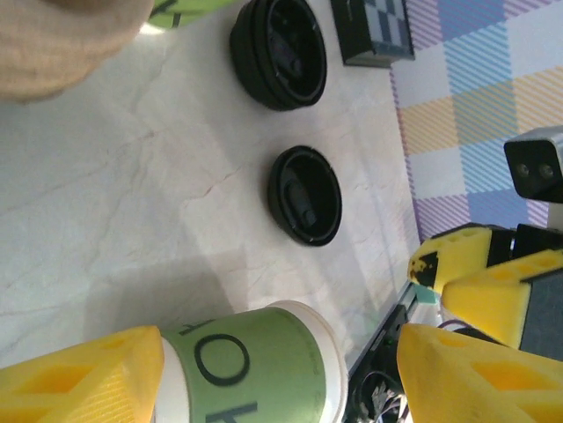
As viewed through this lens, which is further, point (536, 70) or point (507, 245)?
point (536, 70)

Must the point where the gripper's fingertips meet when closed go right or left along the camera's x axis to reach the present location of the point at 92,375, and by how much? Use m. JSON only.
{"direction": "left", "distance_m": 0.036}

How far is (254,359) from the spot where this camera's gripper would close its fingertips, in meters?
0.086

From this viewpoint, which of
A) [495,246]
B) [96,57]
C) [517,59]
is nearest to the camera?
[96,57]

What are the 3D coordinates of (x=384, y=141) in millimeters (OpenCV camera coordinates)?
(164, -108, 524)

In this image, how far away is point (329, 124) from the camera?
1.284ft

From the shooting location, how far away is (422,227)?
68.3 cm

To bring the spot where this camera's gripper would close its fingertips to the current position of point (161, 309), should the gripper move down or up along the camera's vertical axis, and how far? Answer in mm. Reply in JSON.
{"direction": "down", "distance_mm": 23}

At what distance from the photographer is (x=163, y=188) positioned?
215mm

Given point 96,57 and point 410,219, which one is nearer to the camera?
point 96,57

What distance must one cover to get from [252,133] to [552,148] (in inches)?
7.90

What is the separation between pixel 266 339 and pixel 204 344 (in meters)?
0.034

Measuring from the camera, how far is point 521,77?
52.9 cm

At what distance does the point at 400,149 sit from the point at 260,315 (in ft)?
1.546

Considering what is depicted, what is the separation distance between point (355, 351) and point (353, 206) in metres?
0.169

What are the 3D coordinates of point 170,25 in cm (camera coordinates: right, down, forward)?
(-6.3, -11.0, 20.2)

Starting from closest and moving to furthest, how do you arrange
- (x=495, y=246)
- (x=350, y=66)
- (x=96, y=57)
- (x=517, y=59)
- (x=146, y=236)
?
(x=96, y=57), (x=146, y=236), (x=495, y=246), (x=350, y=66), (x=517, y=59)

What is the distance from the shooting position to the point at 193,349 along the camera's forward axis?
159 mm

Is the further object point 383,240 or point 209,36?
point 383,240

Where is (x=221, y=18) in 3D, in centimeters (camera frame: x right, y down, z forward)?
(-4.3, -15.1, 26.7)

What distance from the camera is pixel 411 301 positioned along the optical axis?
0.558m

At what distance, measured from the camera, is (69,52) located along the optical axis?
9.5 cm

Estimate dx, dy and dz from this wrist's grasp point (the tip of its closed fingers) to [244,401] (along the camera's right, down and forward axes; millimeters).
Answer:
(-15, 51, 63)

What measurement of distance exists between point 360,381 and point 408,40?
48.7cm

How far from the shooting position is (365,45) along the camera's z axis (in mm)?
409

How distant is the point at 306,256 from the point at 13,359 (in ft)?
0.764

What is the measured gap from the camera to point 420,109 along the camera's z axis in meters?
0.624
